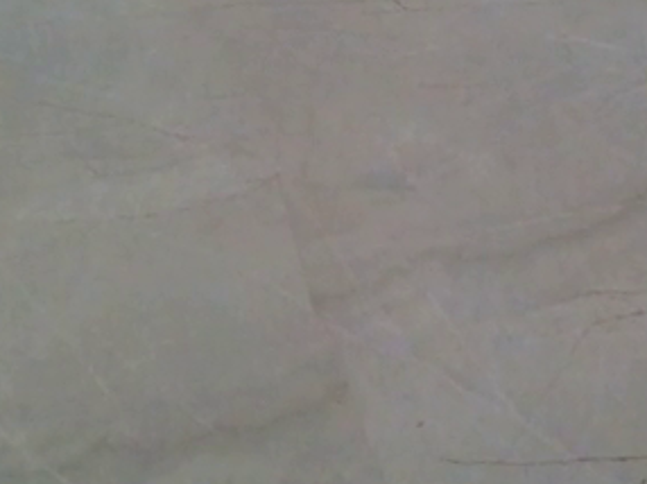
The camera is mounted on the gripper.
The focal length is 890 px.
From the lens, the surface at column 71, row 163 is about 23.5 cm away.
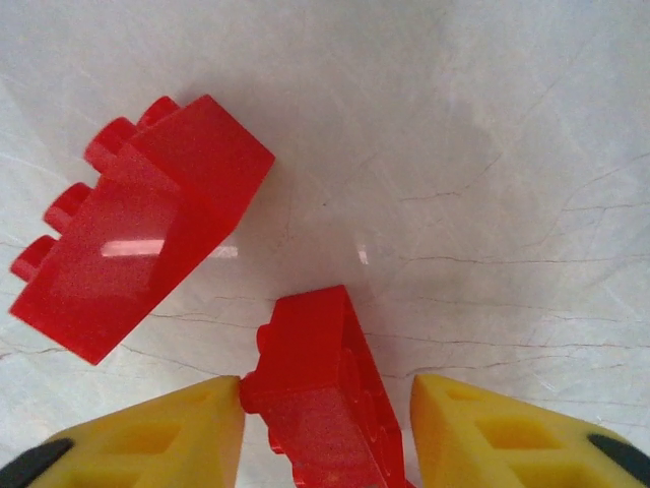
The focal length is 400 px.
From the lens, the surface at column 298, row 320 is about 9.4 cm away.
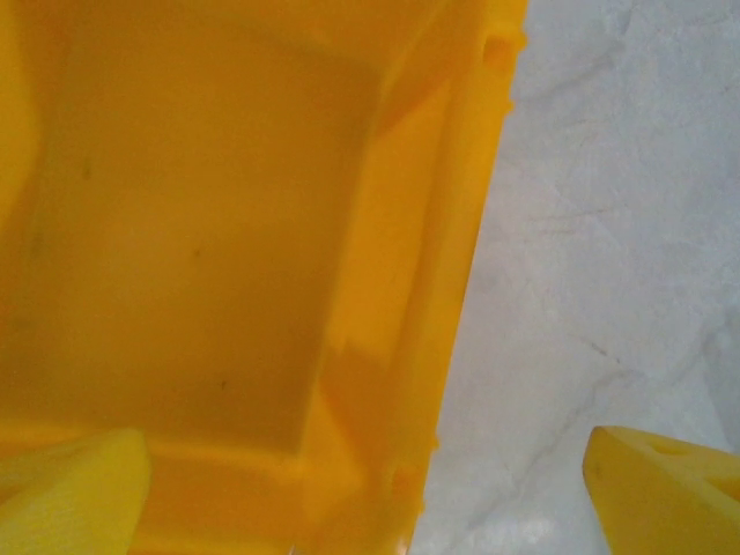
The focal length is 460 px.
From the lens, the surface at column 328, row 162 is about 15.8 cm away.
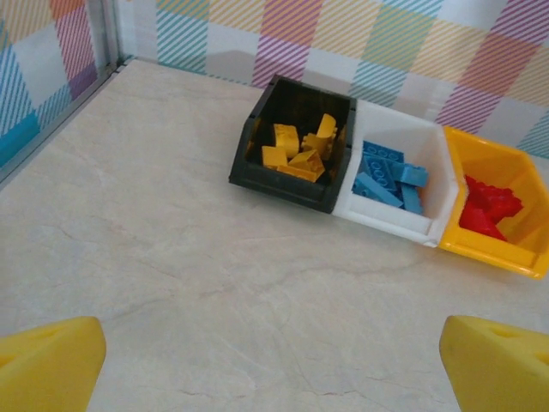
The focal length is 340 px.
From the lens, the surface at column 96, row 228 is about 33.0 cm away.
